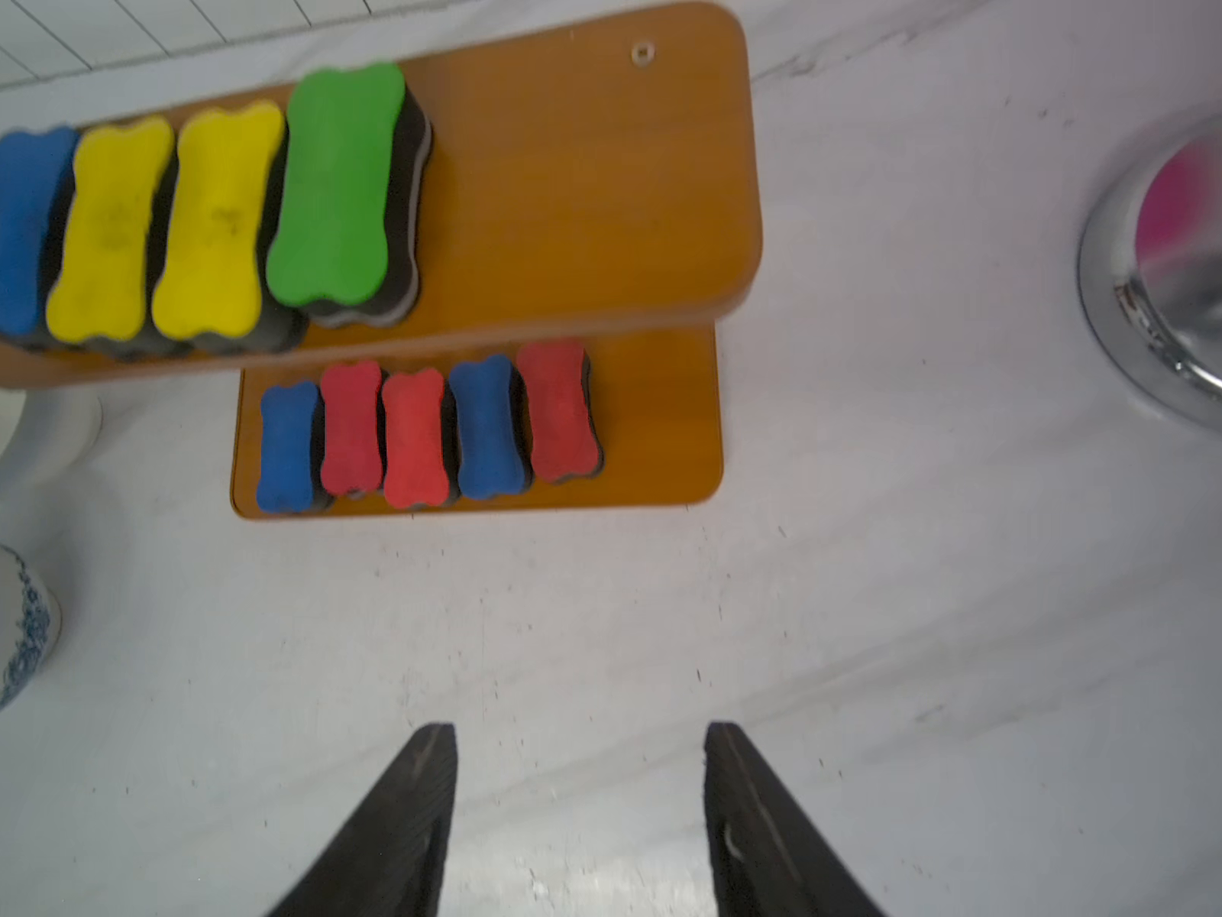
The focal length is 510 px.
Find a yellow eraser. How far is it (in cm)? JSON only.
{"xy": [121, 160], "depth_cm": 17.1}
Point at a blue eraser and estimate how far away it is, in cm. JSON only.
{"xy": [483, 383], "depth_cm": 27.6}
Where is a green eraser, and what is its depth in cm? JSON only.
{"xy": [340, 262], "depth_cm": 14.7}
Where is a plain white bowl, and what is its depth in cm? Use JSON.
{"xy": [24, 437], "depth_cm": 29.7}
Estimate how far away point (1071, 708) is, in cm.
23.3
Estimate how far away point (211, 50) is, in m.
0.403
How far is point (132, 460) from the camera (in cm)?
34.6
